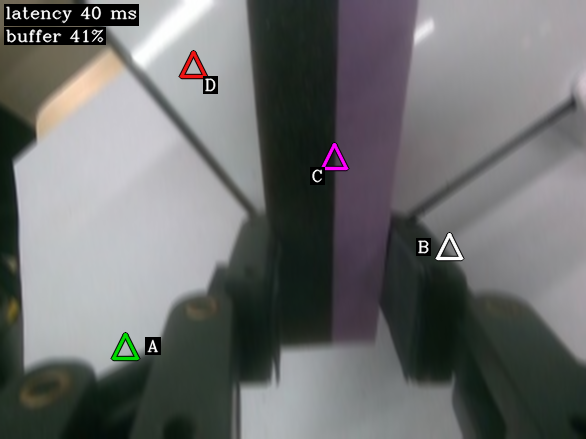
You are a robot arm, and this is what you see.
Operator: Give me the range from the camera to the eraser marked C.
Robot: 0.072 meters.
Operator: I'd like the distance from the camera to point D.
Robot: 0.132 meters.
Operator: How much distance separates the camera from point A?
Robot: 0.220 meters.
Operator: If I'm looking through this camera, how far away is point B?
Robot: 0.169 meters.
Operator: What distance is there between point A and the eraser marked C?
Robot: 0.197 meters.
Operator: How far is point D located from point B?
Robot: 0.123 meters.
